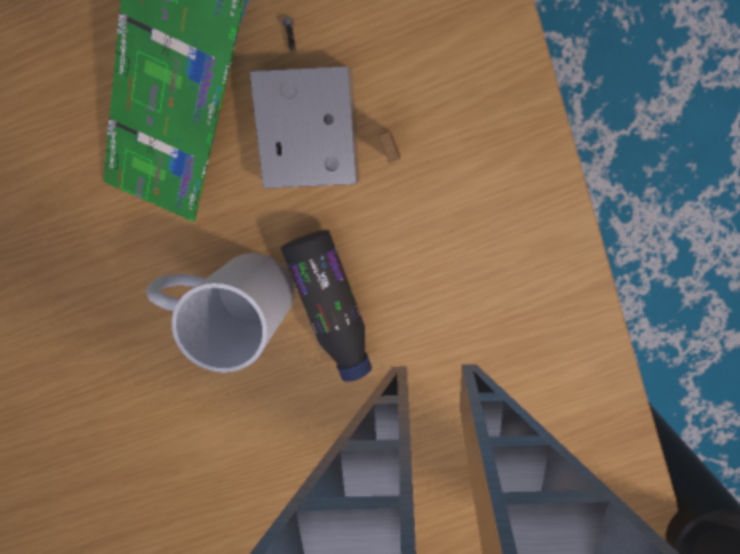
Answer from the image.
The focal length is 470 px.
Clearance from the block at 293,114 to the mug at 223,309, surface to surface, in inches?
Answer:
2.6 inches
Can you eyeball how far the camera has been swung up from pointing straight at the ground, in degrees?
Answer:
18°
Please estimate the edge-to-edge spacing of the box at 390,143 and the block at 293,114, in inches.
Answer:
0.8 inches
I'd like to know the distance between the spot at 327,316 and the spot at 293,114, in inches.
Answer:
6.6 inches
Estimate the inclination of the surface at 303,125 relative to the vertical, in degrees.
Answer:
90°
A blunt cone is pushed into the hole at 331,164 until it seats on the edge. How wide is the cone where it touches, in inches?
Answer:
0.5 inches
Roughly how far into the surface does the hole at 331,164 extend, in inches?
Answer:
0.3 inches
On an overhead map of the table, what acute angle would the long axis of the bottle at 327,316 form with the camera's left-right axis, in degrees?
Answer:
71°
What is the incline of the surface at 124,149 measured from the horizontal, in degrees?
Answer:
18°
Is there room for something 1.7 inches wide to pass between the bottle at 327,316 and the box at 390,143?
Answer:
yep
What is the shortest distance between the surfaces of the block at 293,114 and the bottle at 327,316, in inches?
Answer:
1.6 inches
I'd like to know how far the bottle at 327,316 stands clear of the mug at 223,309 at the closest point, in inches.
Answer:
0.4 inches
